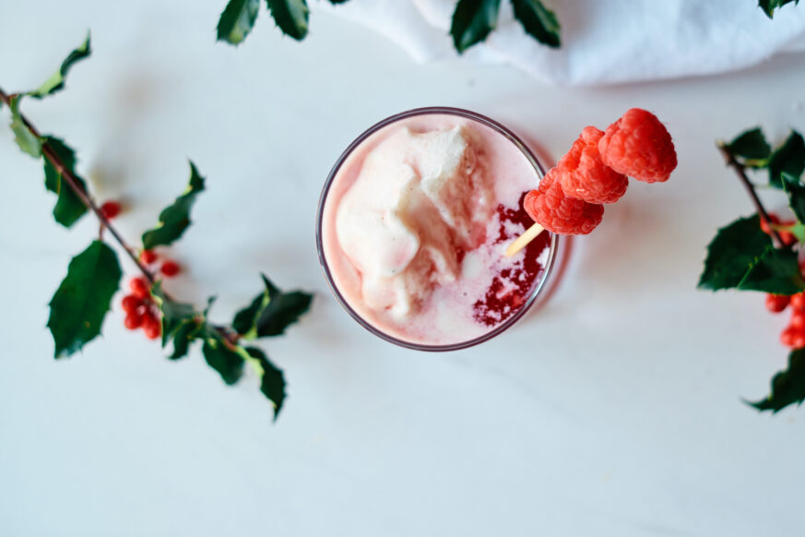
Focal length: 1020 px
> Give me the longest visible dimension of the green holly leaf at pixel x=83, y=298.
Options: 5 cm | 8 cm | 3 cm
5 cm
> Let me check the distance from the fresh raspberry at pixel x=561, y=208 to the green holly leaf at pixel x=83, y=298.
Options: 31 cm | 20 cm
20 cm
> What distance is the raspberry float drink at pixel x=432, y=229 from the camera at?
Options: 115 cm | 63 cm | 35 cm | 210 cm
35 cm
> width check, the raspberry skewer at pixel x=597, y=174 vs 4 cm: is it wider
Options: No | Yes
No
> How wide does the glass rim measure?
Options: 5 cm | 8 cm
8 cm
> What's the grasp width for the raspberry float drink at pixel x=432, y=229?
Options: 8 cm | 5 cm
8 cm
